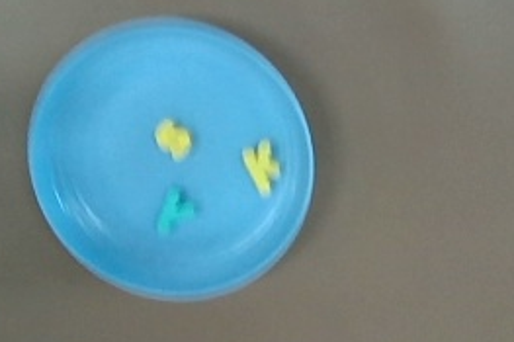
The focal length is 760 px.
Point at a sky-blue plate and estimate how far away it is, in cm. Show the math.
Pixel: (83, 208)
Endpoints: (28, 159), (315, 159)
Size in pixels = 315 - 28 = 287 px
Actual size: about 19.9 cm
Distance from the camera = focal length * actual size / size in pixels = 760 * 19.9 / 287 = 52.7 cm
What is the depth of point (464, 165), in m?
0.542
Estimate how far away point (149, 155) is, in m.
0.544
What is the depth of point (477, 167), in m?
0.542
